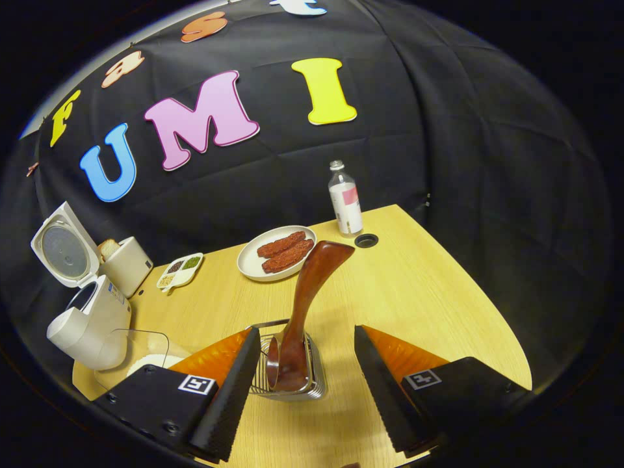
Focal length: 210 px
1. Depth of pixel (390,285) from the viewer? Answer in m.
0.322 m
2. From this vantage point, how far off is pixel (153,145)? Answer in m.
0.491 m
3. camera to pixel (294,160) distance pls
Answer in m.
0.609 m
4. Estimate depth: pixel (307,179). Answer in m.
0.647 m
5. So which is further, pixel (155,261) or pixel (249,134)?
Pixel (155,261)
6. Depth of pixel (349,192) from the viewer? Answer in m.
0.423 m
